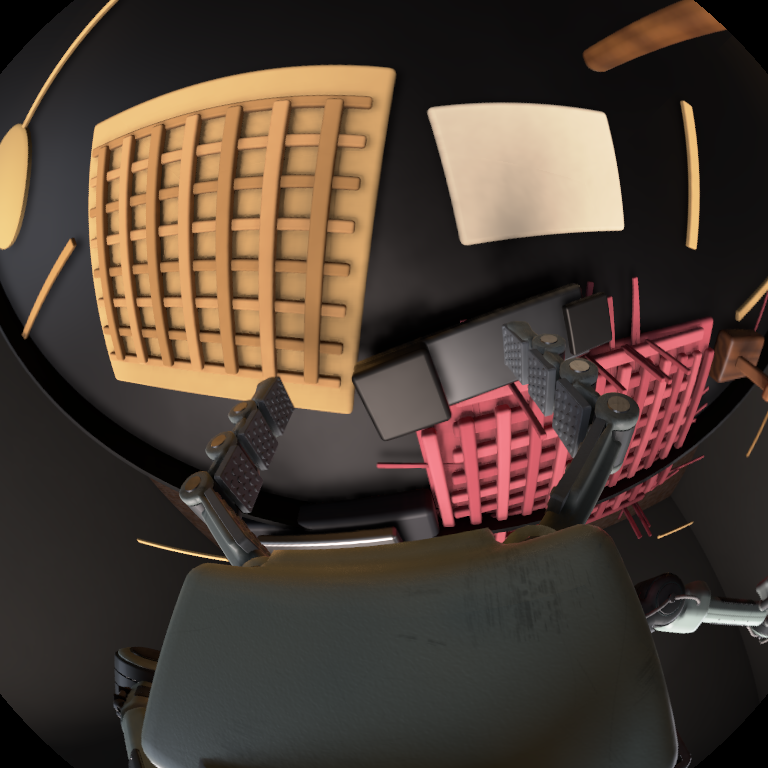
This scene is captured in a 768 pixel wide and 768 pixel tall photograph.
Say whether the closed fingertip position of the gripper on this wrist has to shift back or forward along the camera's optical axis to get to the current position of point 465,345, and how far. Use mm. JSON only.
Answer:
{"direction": "forward", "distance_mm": 25}

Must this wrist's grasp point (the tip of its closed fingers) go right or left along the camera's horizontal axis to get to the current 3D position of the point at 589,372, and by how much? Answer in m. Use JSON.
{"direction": "right", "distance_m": 0.067}

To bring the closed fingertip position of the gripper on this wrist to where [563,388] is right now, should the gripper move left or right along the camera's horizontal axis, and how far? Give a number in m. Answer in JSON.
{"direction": "right", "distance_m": 0.055}

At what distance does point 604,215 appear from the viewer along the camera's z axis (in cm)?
13.8

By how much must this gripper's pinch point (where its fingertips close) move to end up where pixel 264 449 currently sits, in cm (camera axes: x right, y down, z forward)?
(-5.7, 3.7, -2.6)

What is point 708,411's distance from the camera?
0.231m

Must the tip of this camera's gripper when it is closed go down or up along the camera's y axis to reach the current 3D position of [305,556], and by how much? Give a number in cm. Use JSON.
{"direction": "down", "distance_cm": 4.1}

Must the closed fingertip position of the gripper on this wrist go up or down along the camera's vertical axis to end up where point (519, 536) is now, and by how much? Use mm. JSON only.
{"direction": "down", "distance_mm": 39}

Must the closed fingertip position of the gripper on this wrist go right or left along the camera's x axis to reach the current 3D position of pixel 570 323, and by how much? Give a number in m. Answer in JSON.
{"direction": "right", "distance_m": 0.110}

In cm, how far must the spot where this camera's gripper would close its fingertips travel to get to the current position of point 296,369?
8.2

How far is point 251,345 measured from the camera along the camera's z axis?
7.30 inches

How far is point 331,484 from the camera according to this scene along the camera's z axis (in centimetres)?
27.7

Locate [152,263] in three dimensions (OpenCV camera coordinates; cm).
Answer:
(-15.7, -8.2, 14.7)

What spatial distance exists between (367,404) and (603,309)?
0.163 meters

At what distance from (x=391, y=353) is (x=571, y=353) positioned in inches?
4.62

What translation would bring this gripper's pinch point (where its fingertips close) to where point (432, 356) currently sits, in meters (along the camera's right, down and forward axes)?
(0.026, -0.009, 0.029)

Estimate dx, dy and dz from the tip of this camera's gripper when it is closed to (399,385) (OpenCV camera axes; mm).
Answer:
(5, 9, 20)

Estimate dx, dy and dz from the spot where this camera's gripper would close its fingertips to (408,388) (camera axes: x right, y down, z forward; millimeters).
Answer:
(10, 11, 20)

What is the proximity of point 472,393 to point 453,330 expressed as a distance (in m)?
0.044

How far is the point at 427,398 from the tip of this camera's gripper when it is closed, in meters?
0.035
